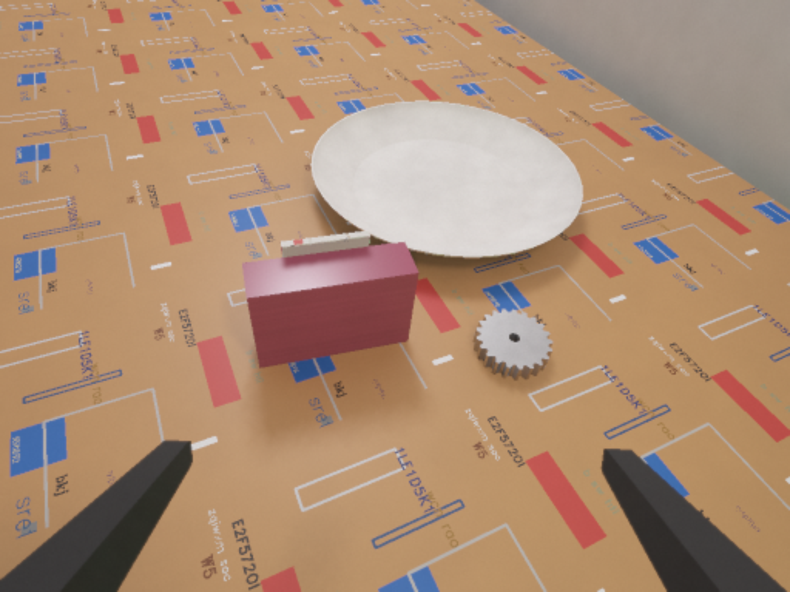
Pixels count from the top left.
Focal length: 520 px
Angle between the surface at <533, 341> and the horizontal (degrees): 0 degrees
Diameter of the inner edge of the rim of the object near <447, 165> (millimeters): 252 millimeters
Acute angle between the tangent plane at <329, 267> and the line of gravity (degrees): 90 degrees
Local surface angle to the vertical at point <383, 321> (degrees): 0 degrees
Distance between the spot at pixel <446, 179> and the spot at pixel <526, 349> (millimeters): 221 millimeters
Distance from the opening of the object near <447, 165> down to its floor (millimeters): 24 millimeters
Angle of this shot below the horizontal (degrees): 47 degrees
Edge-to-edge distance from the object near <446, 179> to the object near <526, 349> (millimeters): 45 millimeters
